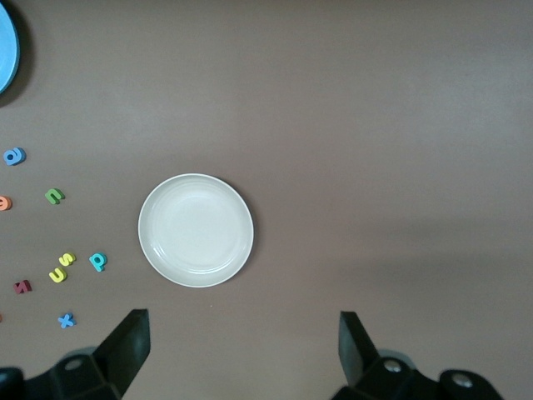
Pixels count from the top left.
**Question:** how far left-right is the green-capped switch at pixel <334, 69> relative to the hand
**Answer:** I can't spot any green-capped switch.

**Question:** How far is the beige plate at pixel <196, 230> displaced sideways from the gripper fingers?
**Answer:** The side-to-side move that centers the gripper on the beige plate at pixel <196, 230> is 113 millimeters left.

